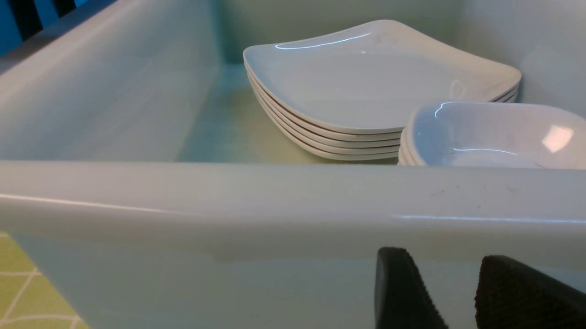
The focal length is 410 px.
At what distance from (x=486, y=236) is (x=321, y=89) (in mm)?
319

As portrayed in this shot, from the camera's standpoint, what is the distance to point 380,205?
0.368ft

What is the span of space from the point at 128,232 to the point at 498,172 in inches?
4.40

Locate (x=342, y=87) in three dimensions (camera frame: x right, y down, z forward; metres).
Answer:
(0.049, -0.084, 0.422)

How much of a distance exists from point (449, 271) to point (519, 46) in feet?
1.104

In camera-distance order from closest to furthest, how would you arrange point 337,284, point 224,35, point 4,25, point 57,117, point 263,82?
point 337,284 → point 57,117 → point 263,82 → point 224,35 → point 4,25

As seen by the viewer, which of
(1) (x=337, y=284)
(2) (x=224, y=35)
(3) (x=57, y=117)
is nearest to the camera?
(1) (x=337, y=284)

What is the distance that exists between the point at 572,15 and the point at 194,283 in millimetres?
327

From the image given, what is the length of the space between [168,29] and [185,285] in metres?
0.297

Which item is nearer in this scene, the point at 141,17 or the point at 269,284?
the point at 269,284

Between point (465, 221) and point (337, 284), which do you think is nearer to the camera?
point (465, 221)

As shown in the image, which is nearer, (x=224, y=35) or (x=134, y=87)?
(x=134, y=87)

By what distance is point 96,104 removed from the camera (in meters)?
0.265

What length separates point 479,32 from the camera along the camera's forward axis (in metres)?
0.474

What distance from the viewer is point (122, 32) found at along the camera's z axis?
30.5 cm

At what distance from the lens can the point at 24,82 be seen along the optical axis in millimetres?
214

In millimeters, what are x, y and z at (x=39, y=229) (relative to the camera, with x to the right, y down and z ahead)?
(-77, 18, 125)

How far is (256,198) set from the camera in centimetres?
11.7

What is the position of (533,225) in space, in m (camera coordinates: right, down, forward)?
(0.064, 0.015, 0.111)

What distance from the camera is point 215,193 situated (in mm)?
119

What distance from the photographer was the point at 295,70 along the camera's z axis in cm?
45.5

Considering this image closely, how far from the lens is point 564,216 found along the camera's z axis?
4.41 inches

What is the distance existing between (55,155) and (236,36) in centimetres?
38.4
